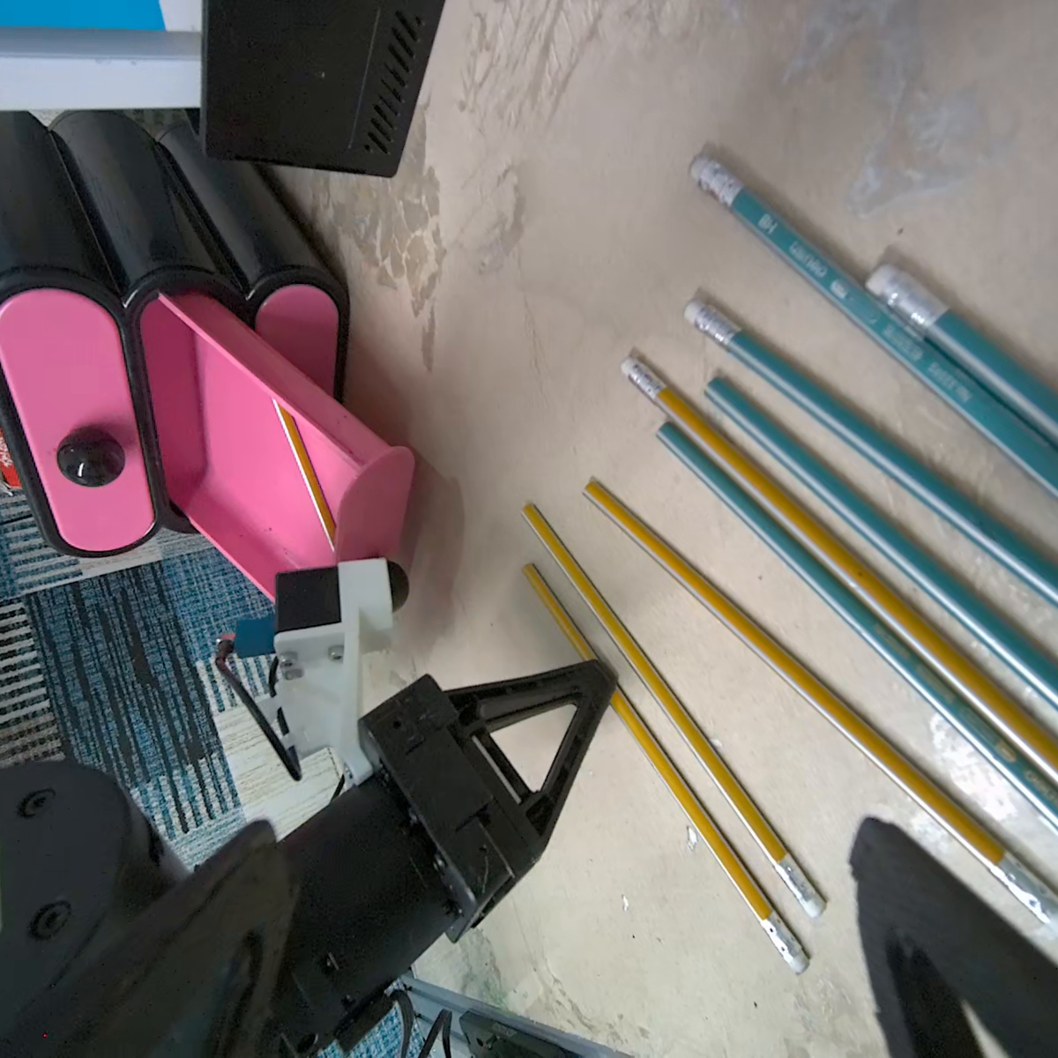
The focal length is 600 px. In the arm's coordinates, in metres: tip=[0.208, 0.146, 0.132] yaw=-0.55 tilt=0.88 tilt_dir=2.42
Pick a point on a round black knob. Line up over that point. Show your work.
Round black knob: pixel (93, 457)
Where the gripper would land: (890, 629)
Gap right in the picture ≈ -0.370 m
Gap up in the picture ≈ 0.002 m
Picture right, in the arm's axes = (cos(yaw), sin(yaw)) = (cos(-0.55), sin(-0.55)) = (0.853, -0.523)
Picture up, in the arm's axes = (-sin(yaw), cos(yaw)) = (0.523, 0.853)
Move = gap right × picture right + gap up × picture up = -0.370 × (0.853, -0.523) + 0.002 × (0.523, 0.853) = (-0.315, 0.195) m
New position = tip + move = (0.208, 0.146) + (-0.315, 0.195) = (-0.107, 0.341) m
Length of the move = √((-0.315)² + 0.195²) = 0.370 m
Lined up already (within 0.02 m)? 0.370 ≥ 0.02, so no
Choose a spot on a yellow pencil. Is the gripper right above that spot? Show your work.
Yellow pencil: pixel (640, 663)
Where the gripper would land: (890, 629)
Gap right in the picture ≈ -0.093 m
Gap up in the picture ≈ -0.053 m
Picture right, in the arm's axes = (cos(yaw), sin(yaw)) = (cos(-0.55), sin(-0.55)) = (0.853, -0.523)
Picture up, in the arm's axes = (-sin(yaw), cos(yaw)) = (0.523, 0.853)
Move = gap right × picture right + gap up × picture up = -0.093 × (0.853, -0.523) + (-0.053) × (0.523, 0.853) = (-0.107, 0.003) m
New position = tip + move = (0.208, 0.146) + (-0.107, 0.003) = (0.101, 0.149) m
Length of the move = √((-0.107)² + 0.003²) = 0.107 m
Lined up (within 0.02 m)? 0.107 ≥ 0.02, so no
